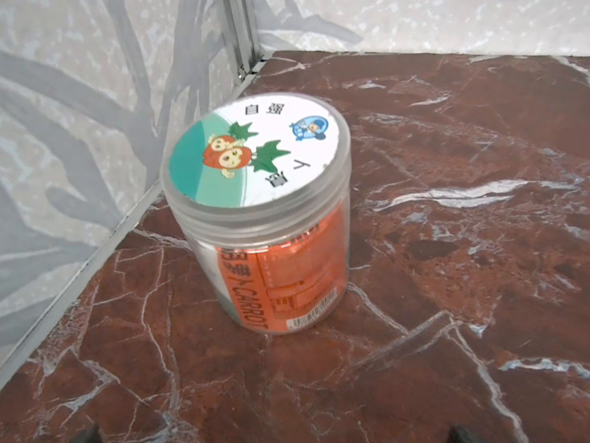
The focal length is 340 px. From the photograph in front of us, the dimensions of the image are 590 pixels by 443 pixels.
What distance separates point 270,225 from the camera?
131 millimetres

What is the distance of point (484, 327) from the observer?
0.177 meters

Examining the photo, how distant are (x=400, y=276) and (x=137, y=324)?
159mm

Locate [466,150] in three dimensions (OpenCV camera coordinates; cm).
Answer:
(12.5, -4.8, 26.8)

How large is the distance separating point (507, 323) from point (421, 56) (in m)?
0.275

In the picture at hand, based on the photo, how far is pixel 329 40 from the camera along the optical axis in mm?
439

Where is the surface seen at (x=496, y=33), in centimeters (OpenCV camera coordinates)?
(20.3, -17.6, 37.8)

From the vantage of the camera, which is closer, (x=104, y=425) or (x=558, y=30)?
(x=104, y=425)

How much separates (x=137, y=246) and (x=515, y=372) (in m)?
0.237

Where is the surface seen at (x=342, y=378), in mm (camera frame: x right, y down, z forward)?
(23, 73, 168)

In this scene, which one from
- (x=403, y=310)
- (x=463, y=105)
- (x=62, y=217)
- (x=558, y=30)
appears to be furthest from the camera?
(x=558, y=30)

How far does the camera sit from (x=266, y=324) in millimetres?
180

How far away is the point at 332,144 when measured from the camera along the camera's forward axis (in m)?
0.145

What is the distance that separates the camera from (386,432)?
0.150 meters

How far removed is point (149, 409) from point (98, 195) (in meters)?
0.212

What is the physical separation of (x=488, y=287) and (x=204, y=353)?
0.159 meters

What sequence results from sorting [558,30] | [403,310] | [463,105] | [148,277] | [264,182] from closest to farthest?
[264,182]
[403,310]
[148,277]
[463,105]
[558,30]

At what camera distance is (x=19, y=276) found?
25.6cm

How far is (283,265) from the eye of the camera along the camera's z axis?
5.73 inches

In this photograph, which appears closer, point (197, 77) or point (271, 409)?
point (271, 409)

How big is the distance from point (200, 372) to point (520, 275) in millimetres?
180

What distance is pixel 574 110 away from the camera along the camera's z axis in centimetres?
28.2

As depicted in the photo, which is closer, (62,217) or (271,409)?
(271,409)
